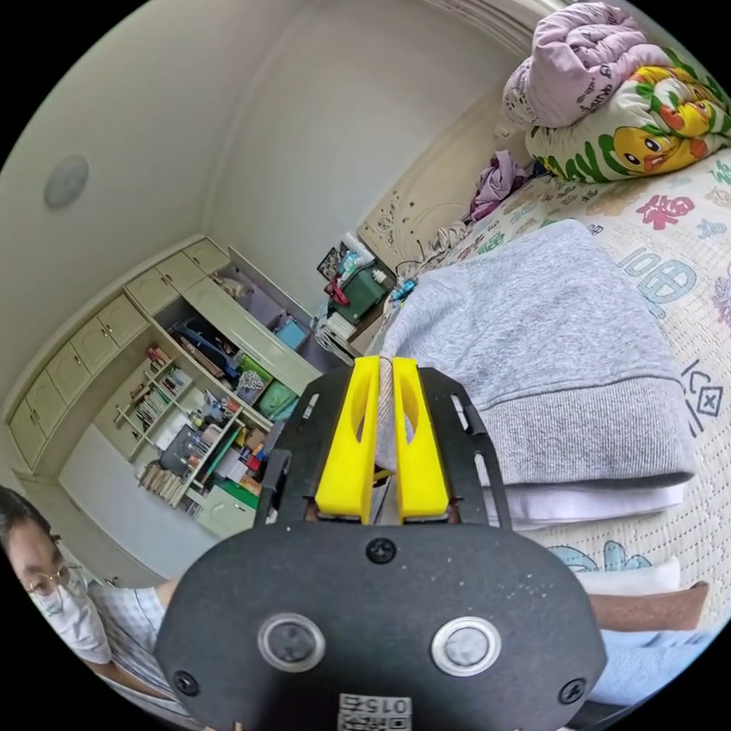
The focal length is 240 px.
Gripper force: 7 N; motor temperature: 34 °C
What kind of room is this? A bedroom.
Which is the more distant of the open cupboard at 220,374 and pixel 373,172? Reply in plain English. The open cupboard at 220,374 sits farther back.
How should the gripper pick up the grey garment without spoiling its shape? Support it from underneath, keeping it folded.
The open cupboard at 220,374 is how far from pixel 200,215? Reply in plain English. Somewhere around 1.94 m.
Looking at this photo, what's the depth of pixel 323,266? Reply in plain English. Roughly 2.23 m from the viewpoint.
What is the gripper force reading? The gripper force reading is 7 N.
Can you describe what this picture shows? A black gripper with yellow fingers is held over a bed with folded clothes and rolled-up bedding, with a person in a face mask and a wall of cupboards and shelves to the left.
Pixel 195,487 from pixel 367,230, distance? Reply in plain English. Somewhere around 2.56 m.
